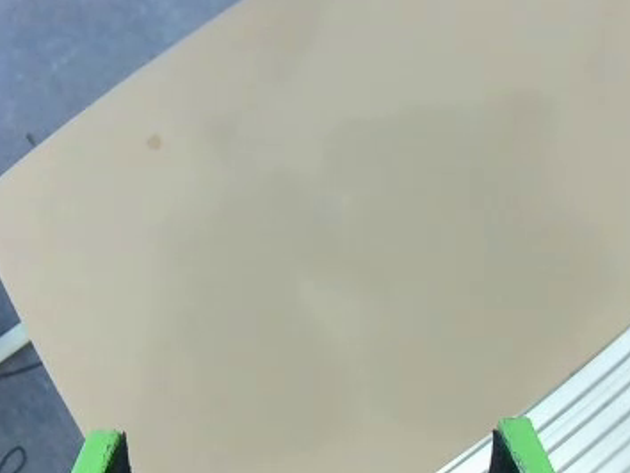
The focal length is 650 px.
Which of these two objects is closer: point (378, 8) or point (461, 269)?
point (461, 269)

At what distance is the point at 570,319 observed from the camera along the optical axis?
653 millimetres

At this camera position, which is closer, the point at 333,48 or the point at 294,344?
the point at 294,344

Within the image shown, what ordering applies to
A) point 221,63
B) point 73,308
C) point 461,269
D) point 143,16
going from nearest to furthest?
point 461,269, point 73,308, point 221,63, point 143,16

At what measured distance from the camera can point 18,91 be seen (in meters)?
1.871

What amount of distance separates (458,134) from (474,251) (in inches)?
5.41

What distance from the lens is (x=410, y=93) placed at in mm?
738

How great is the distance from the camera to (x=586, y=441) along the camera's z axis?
2.456 ft

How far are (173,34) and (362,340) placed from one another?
1445 mm

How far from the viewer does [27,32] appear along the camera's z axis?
1.927 m

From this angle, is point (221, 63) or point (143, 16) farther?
point (143, 16)

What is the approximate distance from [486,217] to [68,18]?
171.5 cm

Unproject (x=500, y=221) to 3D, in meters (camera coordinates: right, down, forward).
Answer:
(0.204, -0.018, 0.689)

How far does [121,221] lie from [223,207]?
12.6 cm

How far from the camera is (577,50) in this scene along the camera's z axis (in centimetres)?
72.7

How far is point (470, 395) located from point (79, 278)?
467 millimetres

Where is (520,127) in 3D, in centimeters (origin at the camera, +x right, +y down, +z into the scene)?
(23.6, -12.7, 71.2)

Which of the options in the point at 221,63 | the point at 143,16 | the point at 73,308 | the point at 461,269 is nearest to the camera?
the point at 461,269

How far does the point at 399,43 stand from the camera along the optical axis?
75.5cm

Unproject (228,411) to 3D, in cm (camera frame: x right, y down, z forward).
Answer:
(-9.3, 18.8, 67.5)

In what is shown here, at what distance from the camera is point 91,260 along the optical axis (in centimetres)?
73.7

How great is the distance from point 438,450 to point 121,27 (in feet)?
5.501

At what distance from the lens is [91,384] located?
70.0 cm
